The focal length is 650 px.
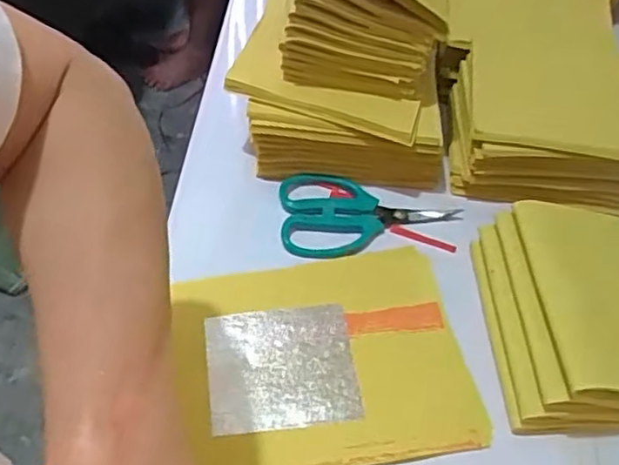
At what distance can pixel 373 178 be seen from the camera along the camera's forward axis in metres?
0.58

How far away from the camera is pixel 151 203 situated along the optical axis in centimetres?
26.9

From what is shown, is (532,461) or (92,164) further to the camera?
(532,461)

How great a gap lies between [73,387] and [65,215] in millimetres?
70

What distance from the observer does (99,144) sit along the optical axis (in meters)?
0.27

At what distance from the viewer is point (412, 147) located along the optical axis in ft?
1.76

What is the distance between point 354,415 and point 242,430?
0.251 feet

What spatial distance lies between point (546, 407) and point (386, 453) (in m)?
0.11

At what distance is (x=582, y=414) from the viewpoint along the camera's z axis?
1.445 ft

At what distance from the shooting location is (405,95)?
0.55m

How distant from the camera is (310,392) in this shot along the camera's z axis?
45.5cm

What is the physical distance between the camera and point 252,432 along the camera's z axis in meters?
0.44

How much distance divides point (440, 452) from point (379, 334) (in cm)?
9.3

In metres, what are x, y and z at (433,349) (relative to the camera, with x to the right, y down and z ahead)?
(0.092, 0.087, 0.483)

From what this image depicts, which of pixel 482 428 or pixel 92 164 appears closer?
pixel 92 164

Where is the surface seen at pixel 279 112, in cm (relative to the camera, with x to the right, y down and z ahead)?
(-2.4, -9.8, 53.2)

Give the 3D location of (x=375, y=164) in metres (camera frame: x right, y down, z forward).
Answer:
(0.058, -0.060, 0.567)

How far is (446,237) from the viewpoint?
558 mm

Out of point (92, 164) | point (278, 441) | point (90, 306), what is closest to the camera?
point (90, 306)

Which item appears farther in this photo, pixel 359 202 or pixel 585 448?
pixel 359 202

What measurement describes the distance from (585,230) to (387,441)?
0.23 metres

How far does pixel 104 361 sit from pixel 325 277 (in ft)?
0.97

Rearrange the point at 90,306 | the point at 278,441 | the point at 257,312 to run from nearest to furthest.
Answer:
the point at 90,306 → the point at 278,441 → the point at 257,312
